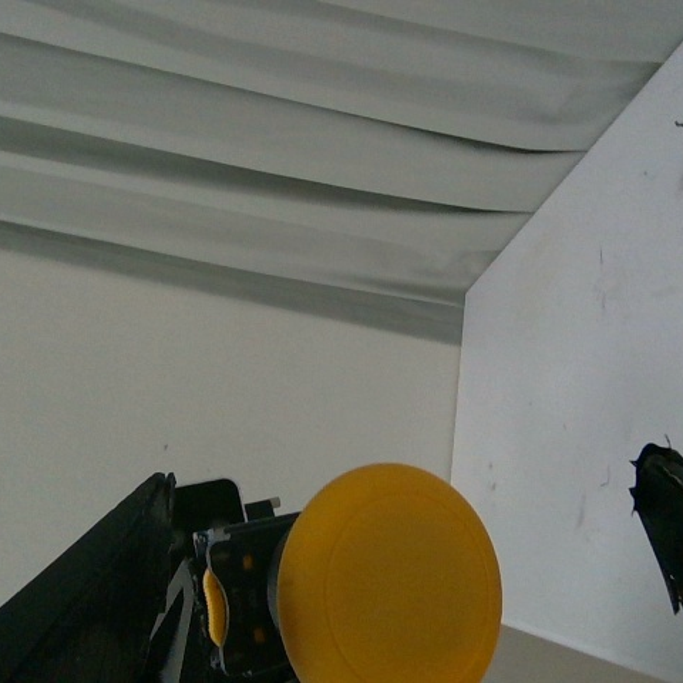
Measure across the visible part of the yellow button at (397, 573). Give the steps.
True span ~ 3.2 cm
Edge pixels: (279, 573), (498, 573)
Span in the image = 498 - 279 = 219 px
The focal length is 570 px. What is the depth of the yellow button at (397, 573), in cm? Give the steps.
Depth = focal length * true span / span in the image = 570 * 3.2 / 219 = 8.3 cm
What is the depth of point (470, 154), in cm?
60.9
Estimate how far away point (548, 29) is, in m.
0.45
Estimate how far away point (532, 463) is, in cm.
60.8
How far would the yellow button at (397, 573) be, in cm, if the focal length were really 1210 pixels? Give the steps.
Depth = focal length * true span / span in the image = 1210 * 3.2 / 219 = 17.7 cm
